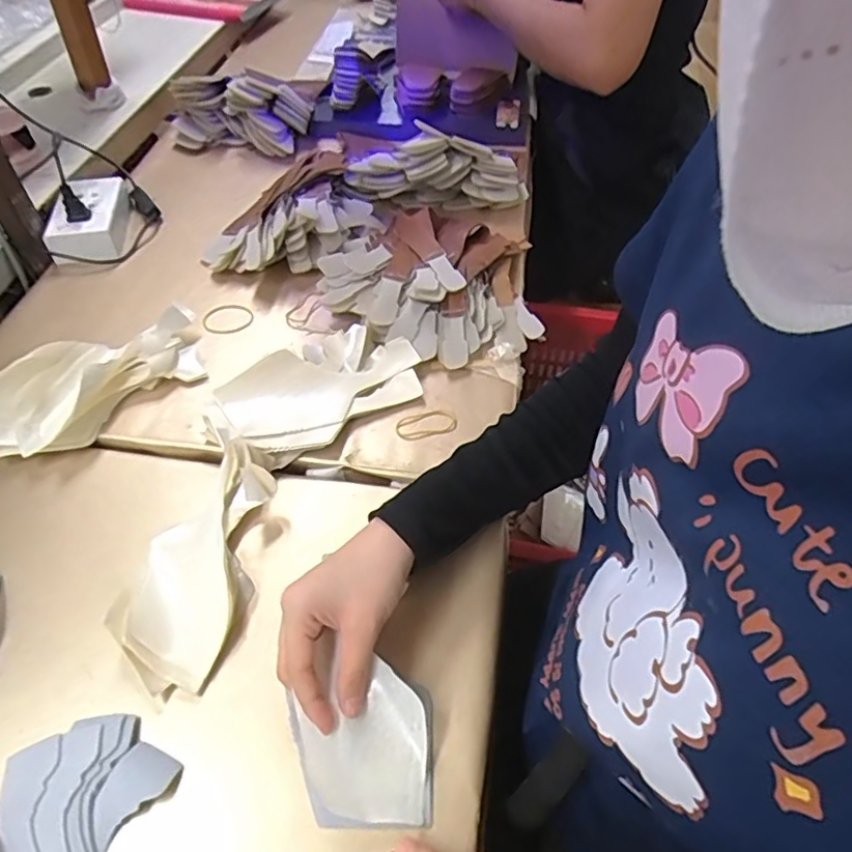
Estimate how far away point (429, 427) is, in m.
0.560
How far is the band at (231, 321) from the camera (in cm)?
64.9
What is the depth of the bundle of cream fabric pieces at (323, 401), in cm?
57.2
